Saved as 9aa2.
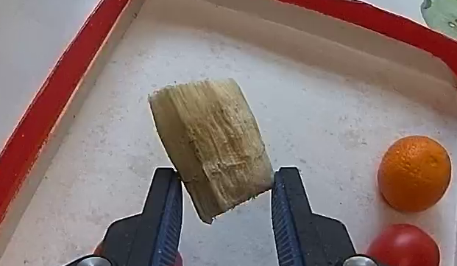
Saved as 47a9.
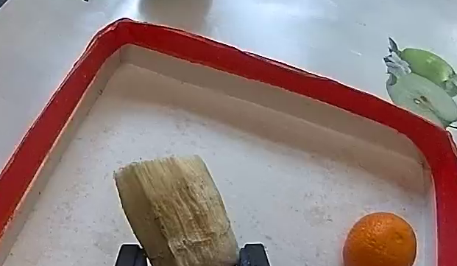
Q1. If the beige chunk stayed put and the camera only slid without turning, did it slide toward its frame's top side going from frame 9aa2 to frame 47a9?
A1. Yes.

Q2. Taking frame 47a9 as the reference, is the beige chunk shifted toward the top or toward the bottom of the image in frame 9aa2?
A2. Toward the top.

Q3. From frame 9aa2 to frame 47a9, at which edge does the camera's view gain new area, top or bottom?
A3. Top.

